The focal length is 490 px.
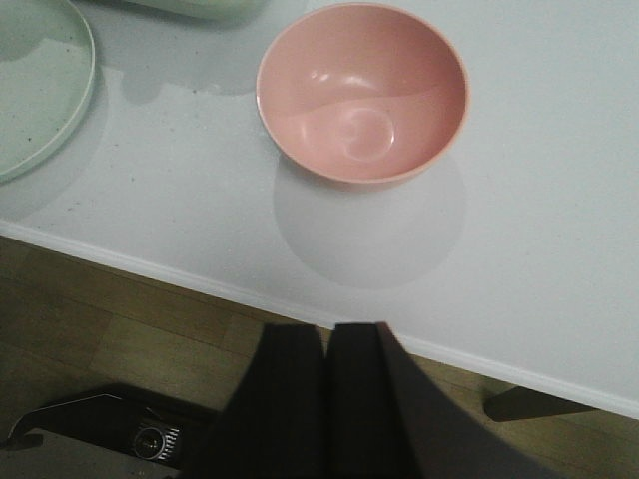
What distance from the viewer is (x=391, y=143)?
13.72 inches

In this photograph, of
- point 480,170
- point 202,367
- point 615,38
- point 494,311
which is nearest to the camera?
point 494,311

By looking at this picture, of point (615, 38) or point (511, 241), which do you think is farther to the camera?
point (615, 38)

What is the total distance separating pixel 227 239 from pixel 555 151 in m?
0.247

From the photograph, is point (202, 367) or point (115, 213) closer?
point (115, 213)

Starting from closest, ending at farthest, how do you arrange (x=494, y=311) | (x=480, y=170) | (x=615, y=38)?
(x=494, y=311) → (x=480, y=170) → (x=615, y=38)

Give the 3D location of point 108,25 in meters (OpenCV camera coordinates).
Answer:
(-0.167, -0.162, 0.397)

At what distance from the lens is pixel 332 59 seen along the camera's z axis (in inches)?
14.37

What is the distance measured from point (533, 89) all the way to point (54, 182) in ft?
1.188

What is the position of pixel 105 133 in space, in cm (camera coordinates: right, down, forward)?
(-15.5, -7.0, 36.4)

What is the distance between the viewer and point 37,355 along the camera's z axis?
1.049 metres

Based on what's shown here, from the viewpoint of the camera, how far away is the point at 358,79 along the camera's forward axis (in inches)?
14.62

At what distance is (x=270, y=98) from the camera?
0.321 m

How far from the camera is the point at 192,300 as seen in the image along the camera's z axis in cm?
109.6

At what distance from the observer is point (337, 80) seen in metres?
0.368

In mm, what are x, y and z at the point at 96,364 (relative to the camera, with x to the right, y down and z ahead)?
(-464, 288, 1044)

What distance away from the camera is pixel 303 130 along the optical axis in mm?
349

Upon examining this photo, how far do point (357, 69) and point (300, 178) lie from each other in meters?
0.095

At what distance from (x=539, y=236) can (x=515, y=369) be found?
0.093m

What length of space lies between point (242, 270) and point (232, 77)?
6.17 inches

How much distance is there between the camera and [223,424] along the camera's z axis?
0.252ft

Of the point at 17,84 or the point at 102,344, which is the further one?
the point at 102,344

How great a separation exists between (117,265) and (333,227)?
149 mm
